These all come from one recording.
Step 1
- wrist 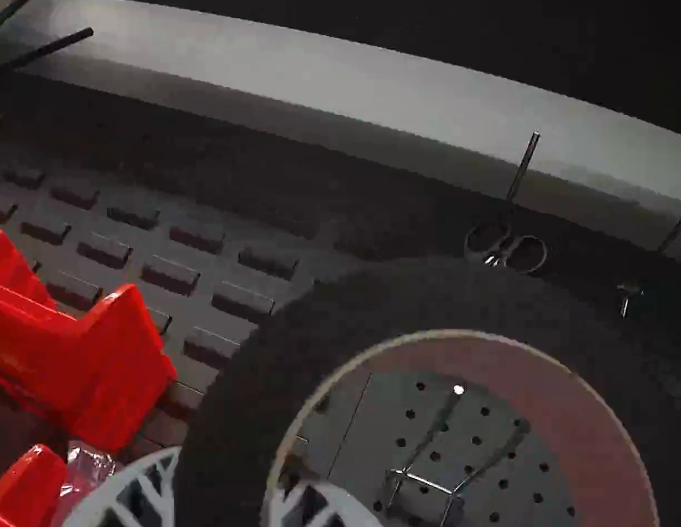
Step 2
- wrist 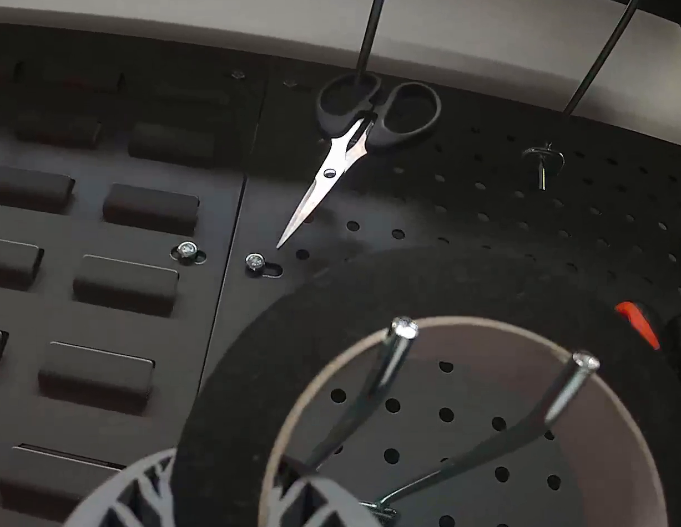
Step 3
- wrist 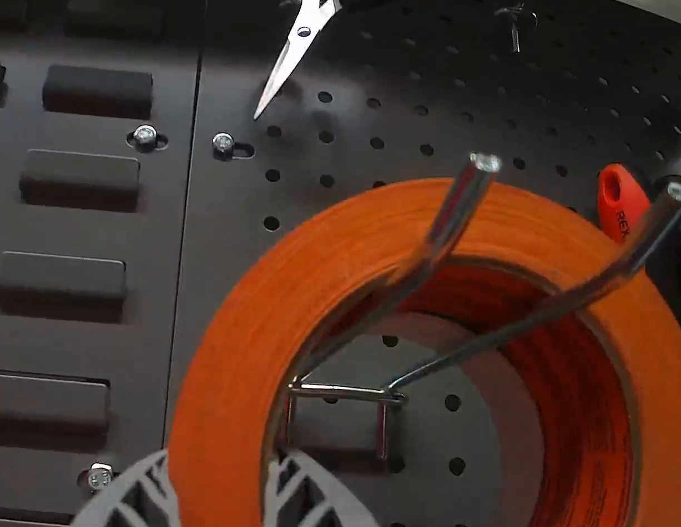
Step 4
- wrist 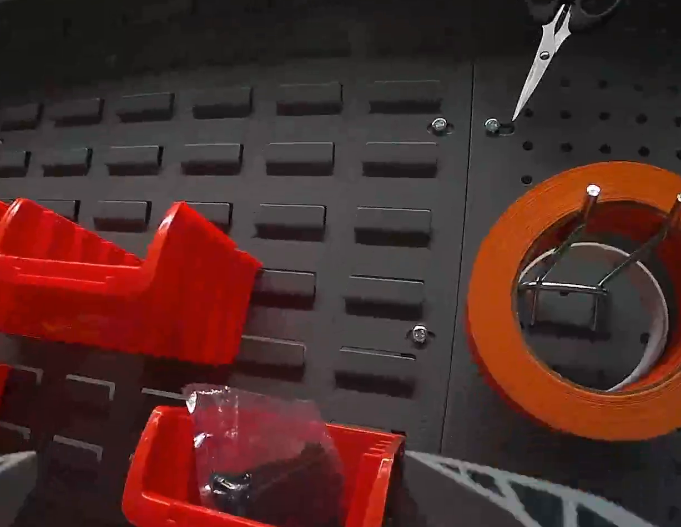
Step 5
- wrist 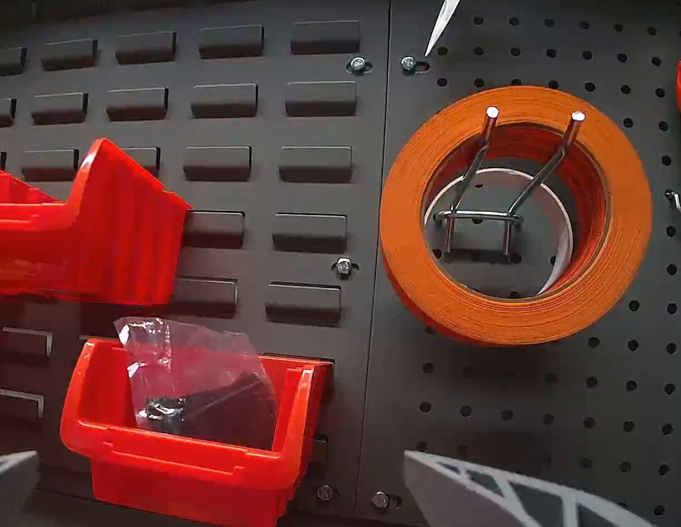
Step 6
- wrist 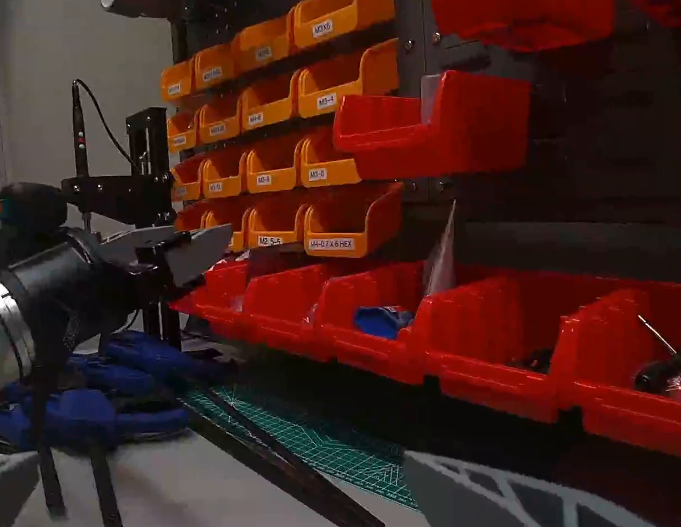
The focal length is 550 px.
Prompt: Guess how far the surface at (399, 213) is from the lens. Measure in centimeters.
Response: 61.2

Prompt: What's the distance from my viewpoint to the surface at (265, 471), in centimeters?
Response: 44.0

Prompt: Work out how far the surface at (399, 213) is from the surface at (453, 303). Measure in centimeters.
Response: 21.4

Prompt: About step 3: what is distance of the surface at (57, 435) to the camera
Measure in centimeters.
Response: 17.5

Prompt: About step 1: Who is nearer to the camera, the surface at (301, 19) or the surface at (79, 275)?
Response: surface at (79, 275)

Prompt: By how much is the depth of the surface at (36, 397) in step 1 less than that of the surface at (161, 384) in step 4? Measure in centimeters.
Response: 10.5

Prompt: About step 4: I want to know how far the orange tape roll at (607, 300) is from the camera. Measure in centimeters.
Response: 35.4

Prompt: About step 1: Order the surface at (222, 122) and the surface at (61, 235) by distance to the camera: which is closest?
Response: surface at (61, 235)

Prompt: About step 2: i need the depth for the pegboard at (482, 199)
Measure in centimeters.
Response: 34.0

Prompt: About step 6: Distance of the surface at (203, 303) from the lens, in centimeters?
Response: 61.2

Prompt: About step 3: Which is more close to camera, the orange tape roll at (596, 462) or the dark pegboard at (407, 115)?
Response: orange tape roll

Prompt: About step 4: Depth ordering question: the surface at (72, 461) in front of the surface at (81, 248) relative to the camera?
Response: no

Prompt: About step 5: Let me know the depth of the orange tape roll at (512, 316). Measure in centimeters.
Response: 23.9

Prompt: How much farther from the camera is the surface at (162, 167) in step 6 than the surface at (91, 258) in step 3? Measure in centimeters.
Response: 52.4

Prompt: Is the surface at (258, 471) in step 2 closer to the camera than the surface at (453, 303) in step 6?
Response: yes

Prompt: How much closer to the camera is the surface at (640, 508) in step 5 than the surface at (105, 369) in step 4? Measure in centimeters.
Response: 5.7

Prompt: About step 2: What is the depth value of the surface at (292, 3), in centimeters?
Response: 63.2

